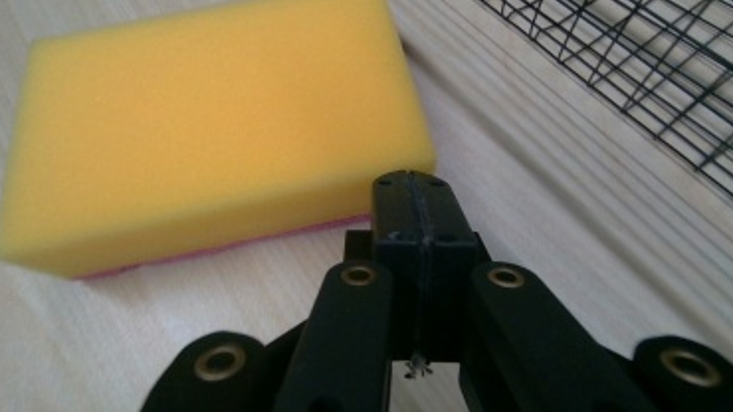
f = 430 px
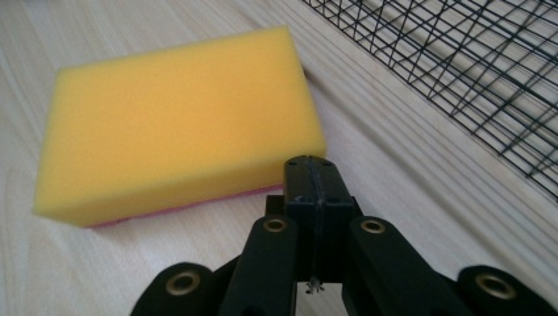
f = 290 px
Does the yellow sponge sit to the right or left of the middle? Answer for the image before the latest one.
left
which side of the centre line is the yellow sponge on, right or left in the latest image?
left
